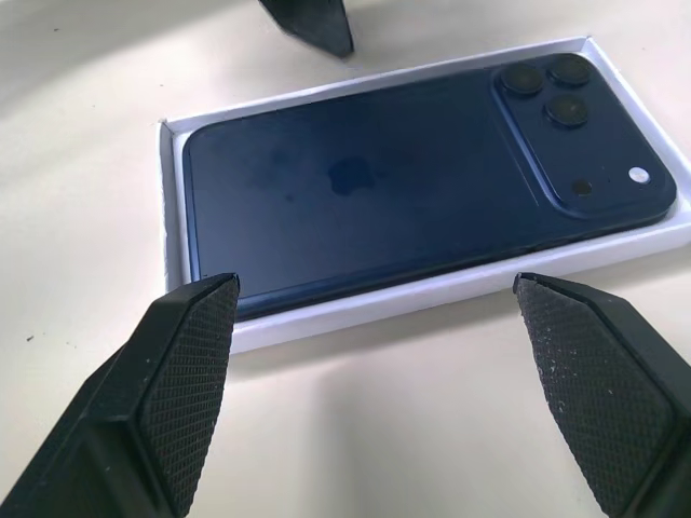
**Question:** Which has the larger depth value, point column 256, row 135 or point column 326, row 81? Use a full sentence.
**Answer:** Of the pair point column 256, row 135 and point column 326, row 81, the one farther out is point column 326, row 81.

**Question:** Estimate the distance that separates point column 256, row 135 and point column 563, row 63. Reply in plain English.
**Answer:** Straight-line distance, point column 256, row 135 to point column 563, row 63: 12.1 cm.

**Question:** Say the depth of point column 275, row 247. Use a full sentence.
**Answer:** Point column 275, row 247 is at a depth of 13.7 cm.

**Question:** Which has the larger distance to the camera, point column 181, row 404 or point column 203, row 185? Use a full sentence.
**Answer:** Between point column 203, row 185 and point column 181, row 404, the one that lies farther from the camera is point column 203, row 185.

